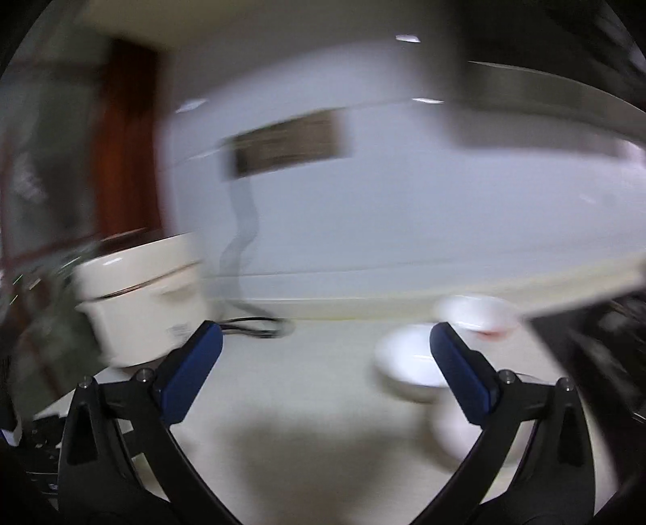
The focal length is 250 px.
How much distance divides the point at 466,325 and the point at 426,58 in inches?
20.42

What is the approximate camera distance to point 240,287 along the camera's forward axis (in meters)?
0.591

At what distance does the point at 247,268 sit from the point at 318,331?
0.238m

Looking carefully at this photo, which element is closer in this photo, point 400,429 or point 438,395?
point 400,429

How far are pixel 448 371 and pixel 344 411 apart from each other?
0.678 feet

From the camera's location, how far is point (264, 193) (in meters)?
0.521

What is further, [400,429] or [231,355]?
[231,355]

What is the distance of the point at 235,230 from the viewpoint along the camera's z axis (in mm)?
561

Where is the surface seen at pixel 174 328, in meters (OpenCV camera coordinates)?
(-0.256, 0.118, 0.358)

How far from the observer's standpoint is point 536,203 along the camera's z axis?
36.4 cm

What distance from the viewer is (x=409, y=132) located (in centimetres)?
41.3

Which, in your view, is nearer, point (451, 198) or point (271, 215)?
point (451, 198)

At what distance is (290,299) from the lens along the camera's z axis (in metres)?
0.554

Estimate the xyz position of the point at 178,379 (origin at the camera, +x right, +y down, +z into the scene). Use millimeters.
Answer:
(-51, 42, 69)

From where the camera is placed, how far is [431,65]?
36.0cm

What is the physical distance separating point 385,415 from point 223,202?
0.543 metres

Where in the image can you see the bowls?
[411,363]

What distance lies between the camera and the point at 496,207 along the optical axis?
1.299 ft
